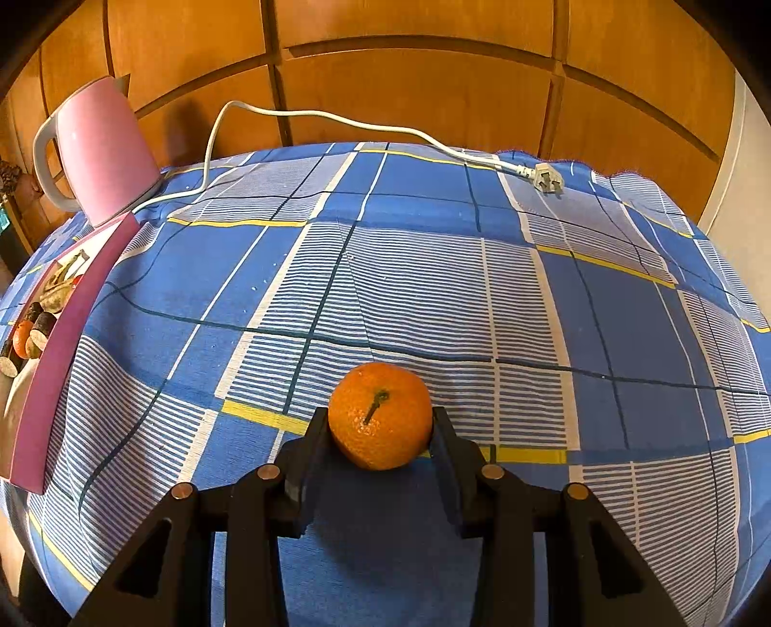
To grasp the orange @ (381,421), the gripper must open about 37 millimetres.
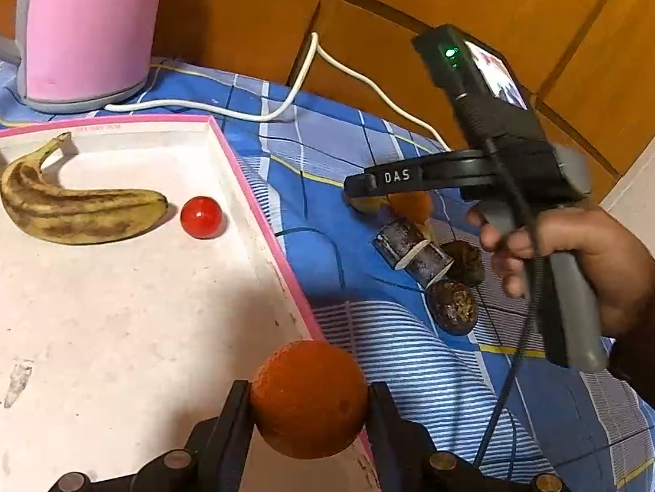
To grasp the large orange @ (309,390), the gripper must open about 36 millimetres.
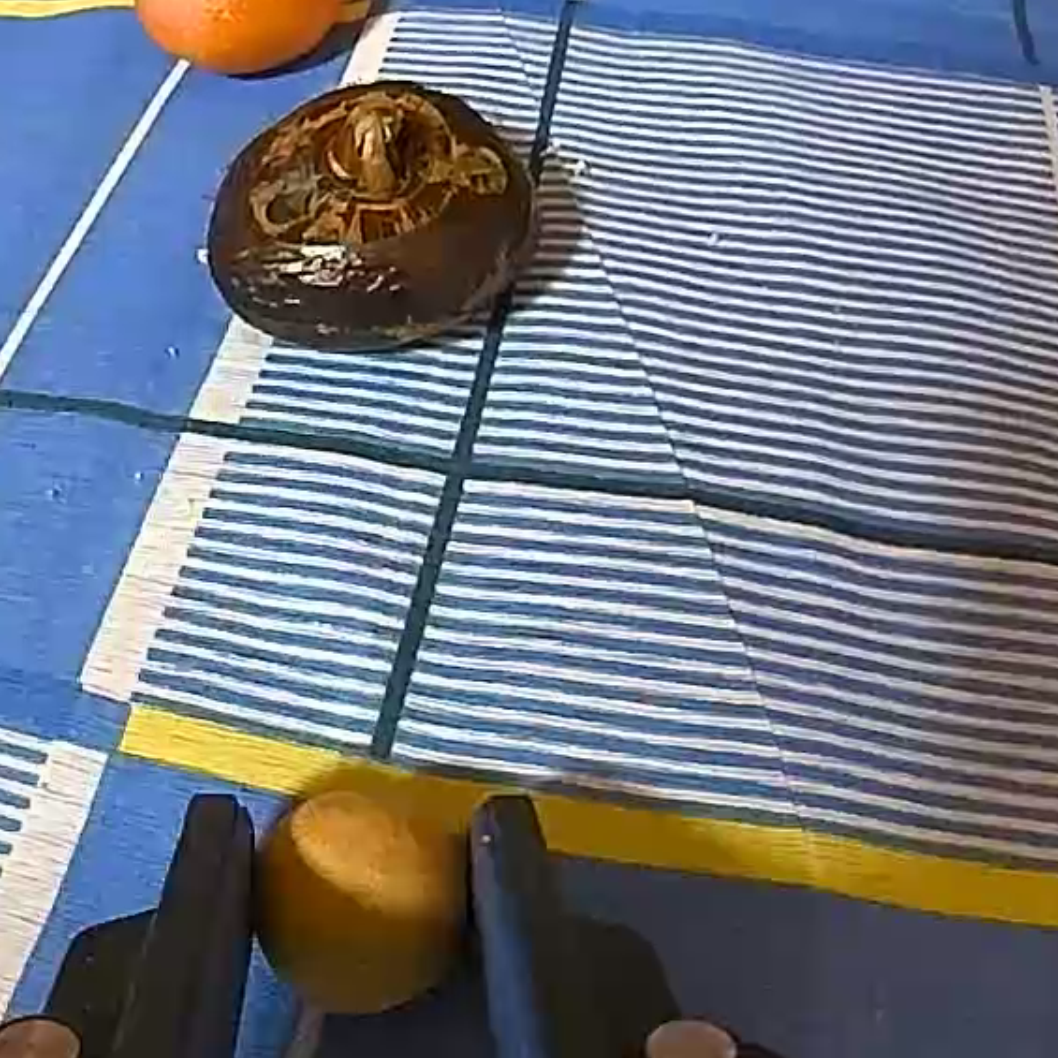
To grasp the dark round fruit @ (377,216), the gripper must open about 47 millimetres.
